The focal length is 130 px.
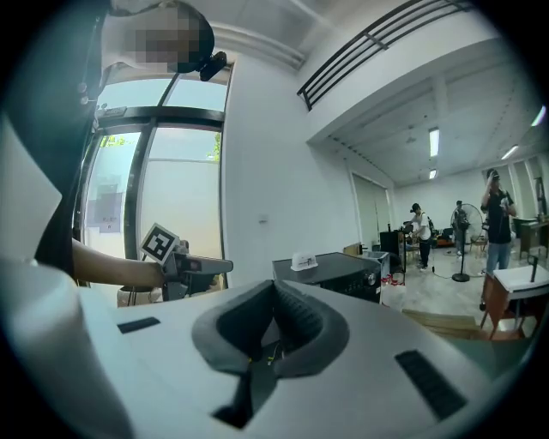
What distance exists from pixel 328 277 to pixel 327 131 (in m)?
1.847

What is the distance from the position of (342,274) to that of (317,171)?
1633 mm

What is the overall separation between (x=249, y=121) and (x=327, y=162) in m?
1.389

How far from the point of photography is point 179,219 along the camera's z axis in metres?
1.164

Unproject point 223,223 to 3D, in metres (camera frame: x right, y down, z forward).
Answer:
(-0.491, 0.049, 1.185)

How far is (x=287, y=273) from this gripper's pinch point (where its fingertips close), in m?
0.648

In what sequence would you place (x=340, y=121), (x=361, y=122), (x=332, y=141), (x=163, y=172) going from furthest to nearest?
(x=332, y=141) > (x=361, y=122) > (x=340, y=121) > (x=163, y=172)

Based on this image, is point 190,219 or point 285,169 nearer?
point 190,219

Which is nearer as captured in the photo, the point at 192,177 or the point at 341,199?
the point at 192,177

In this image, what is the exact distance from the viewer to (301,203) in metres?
1.566

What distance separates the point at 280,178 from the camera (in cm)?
144.7

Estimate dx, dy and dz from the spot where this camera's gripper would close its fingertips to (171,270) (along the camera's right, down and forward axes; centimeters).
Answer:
(-18.6, 4.5, 8.8)

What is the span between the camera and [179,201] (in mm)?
1180

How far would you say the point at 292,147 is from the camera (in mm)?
1627

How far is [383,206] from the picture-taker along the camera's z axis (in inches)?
142.97

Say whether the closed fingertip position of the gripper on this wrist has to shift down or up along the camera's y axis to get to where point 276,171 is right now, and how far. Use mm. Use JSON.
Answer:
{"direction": "up", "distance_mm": 587}

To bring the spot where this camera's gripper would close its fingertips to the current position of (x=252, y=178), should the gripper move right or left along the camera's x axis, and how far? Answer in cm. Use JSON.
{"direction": "left", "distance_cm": 22.0}

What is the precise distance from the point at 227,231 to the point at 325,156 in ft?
6.414

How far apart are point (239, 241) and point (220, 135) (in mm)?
1380

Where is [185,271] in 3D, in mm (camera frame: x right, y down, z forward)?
(-170, 102, 208)

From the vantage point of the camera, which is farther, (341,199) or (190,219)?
(341,199)

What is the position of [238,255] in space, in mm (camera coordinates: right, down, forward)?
(-322, 339, 1110)

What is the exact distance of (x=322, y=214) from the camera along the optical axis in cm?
173.6

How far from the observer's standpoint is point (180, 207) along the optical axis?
117.8 cm

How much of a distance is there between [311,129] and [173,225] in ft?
7.105

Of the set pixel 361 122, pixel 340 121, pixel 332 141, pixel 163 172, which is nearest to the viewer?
pixel 163 172

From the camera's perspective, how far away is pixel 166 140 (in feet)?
3.724
